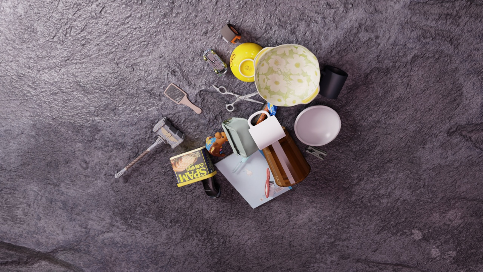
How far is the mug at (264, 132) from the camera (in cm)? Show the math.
Endpoints: (255, 112), (273, 143)
Real size ≈ 11.1 cm
Size in pixels = √((273 − 255)² + (143 − 112)²) = 36 px
Focal length ≈ 350 px
Depth = focal length × real size ÷ size in pixels = 350 × 11.1 ÷ 36 = 107.9 cm
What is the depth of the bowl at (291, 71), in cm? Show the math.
Endpoints: (254, 75), (320, 75)
Real size ≈ 19.4 cm
Size in pixels = 320 − 254 = 66 px
Depth = focal length × real size ÷ size in pixels = 350 × 19.4 ÷ 66 = 102.9 cm
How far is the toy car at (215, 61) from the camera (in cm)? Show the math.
Endpoints: (205, 51), (225, 73)
Real size ≈ 9.2 cm
Size in pixels = √((225 − 205)² + (73 − 51)²) = 30 px
Depth = focal length × real size ÷ size in pixels = 350 × 9.2 ÷ 30 = 107.3 cm
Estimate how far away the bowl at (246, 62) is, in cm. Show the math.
Endpoints: (250, 42), (240, 80)
Real size ≈ 11.7 cm
Size in pixels = √((250 − 240)² + (80 − 42)²) = 39 px
Depth = focal length × real size ÷ size in pixels = 350 × 11.7 ÷ 39 = 105.0 cm
